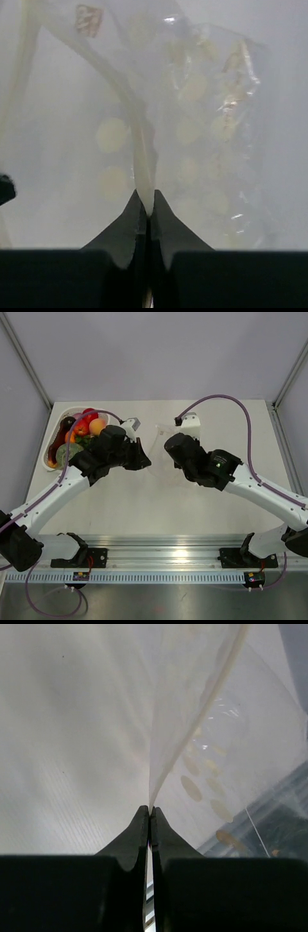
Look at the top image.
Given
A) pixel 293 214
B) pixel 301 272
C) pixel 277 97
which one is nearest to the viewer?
pixel 301 272

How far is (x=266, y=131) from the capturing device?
1.444 ft

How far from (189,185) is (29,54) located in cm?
30.5

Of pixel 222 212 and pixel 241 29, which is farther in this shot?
pixel 241 29

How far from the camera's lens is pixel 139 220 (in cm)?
10.3

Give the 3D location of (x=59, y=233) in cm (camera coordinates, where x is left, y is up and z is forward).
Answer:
(12.7, -10.7, 41.2)

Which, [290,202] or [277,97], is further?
[277,97]

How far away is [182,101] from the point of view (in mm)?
451

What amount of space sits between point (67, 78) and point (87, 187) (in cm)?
16.4

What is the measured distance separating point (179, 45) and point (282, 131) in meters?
0.20

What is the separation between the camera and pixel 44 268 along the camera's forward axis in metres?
0.03

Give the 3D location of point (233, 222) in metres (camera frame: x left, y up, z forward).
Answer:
(-0.107, -0.092, 0.416)

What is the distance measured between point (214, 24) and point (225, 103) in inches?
4.94

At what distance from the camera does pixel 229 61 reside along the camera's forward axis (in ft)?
1.51

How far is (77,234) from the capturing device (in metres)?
0.41

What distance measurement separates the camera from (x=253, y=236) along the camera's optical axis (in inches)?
16.21

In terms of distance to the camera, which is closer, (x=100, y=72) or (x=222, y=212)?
(x=222, y=212)

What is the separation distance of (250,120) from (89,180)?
0.24 meters

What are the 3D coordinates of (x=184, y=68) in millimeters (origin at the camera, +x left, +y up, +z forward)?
(-45, 126, 461)

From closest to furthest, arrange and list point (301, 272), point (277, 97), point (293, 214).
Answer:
point (301, 272)
point (293, 214)
point (277, 97)

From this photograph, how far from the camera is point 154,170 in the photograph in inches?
16.97

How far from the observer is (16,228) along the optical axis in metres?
0.41

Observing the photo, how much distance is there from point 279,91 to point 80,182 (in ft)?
1.02
